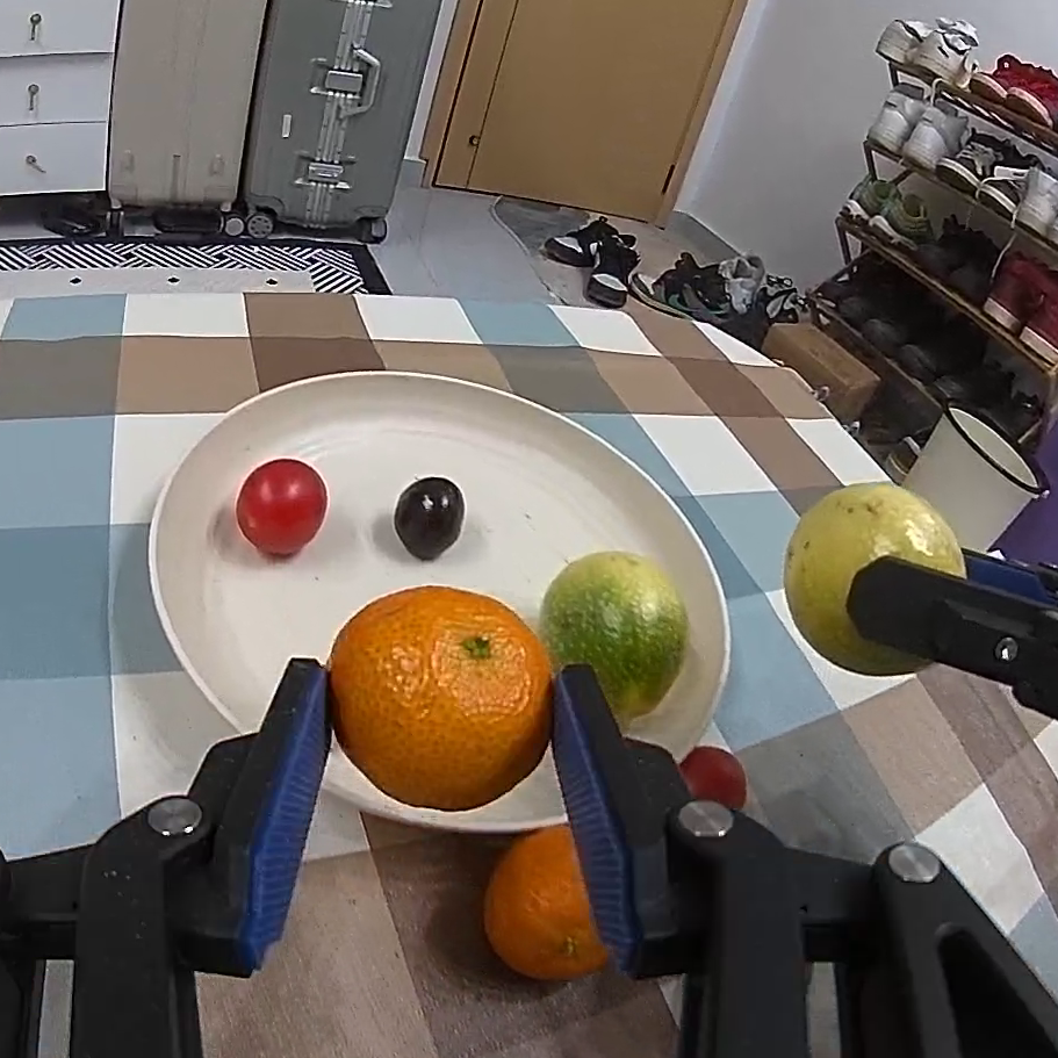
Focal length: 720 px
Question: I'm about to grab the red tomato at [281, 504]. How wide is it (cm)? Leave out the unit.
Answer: 3.2

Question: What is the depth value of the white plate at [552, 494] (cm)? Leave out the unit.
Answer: 30.3

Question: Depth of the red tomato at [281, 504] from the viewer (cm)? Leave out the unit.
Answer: 22.8

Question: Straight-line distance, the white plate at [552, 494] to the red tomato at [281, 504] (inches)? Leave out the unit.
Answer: 4.9

